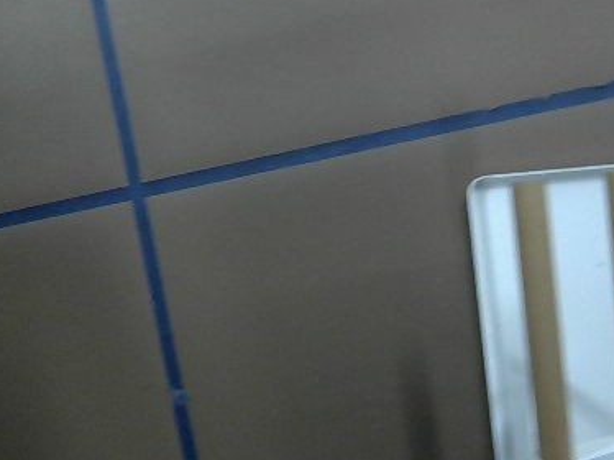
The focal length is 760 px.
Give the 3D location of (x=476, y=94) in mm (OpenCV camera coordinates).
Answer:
(101, -81, 446)

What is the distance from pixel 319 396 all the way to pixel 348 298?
2.55 inches

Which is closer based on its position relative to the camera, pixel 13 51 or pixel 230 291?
pixel 230 291

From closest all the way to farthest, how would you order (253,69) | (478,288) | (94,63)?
(478,288)
(253,69)
(94,63)

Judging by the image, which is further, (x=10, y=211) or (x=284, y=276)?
(x=10, y=211)

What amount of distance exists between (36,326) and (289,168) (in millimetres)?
207

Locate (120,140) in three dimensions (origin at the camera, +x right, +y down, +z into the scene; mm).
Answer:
(-122, -59, 515)

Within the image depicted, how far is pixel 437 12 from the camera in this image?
1.475ft

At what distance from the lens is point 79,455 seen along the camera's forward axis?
538 mm

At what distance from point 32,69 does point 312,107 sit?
19.9 centimetres

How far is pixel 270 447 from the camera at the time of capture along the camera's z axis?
49.9cm

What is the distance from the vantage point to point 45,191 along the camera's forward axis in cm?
53.4

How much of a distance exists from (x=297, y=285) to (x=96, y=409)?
0.164m

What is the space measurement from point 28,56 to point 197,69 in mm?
123

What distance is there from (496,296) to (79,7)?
33.1 cm

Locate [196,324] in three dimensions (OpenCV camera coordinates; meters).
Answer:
(-0.071, 0.060, 0.508)

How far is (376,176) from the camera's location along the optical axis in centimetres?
46.7

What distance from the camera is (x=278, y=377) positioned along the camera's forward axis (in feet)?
1.620

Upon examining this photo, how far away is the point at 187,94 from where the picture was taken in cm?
50.0

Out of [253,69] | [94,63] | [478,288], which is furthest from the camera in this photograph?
[94,63]

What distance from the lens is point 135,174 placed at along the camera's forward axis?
51.4 cm

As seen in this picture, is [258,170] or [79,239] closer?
[258,170]

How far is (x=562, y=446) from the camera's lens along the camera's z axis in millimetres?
317
